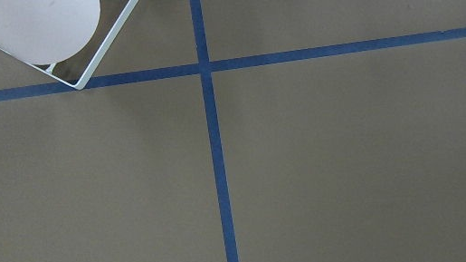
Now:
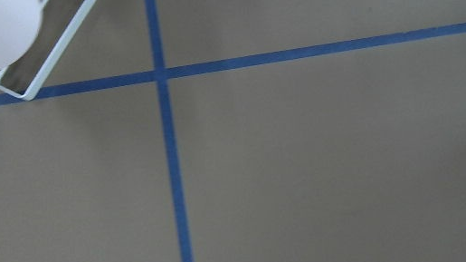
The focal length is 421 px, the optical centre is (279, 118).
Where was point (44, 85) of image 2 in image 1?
[94, 75]
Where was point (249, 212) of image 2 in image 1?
[287, 203]
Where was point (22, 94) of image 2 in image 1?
[73, 84]
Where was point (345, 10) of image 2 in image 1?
[384, 7]
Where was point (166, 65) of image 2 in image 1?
[210, 59]
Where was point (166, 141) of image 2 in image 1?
[208, 132]
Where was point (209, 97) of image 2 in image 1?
[250, 90]
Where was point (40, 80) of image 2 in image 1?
[90, 70]
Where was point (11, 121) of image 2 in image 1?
[62, 110]
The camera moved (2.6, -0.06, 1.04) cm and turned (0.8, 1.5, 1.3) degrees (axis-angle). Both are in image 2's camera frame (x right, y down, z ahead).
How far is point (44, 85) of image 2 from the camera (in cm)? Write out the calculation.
In image 1: (94, 75)
Lens distortion: small
Without the rotation = (94, 75) rotated by (-0.8, -1.5, -1.3) degrees = (80, 85)
Shift in x = 80 - 44 = 36 px
Pixels from centre = 80 - 279 = -199 px
Depth = (focal length * move right - pixels from centre * move ahead) / shift = (421 * 2.6 - (-199) * 1.04) / 36 = (1094.6 - (-206.96)) / 36 = 1301.56 / 36 = 36.2 cm
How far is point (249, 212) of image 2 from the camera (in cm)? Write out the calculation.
In image 1: (287, 203)
Lens distortion: small
Without the rotation = (287, 203) rotated by (-0.8, -1.5, -1.3) degrees = (278, 209)
Shift in x = 278 - 249 = 29 px
Pixels from centre = 278 - 279 = -1 px
Depth = (focal length * move right - pixels from centre * move ahead) / shift = (421 * 2.6 - (-1) * 1.04) / 29 = (1094.6 - (-1.04)) / 29 = 1095.64 / 29 = 37.8 cm
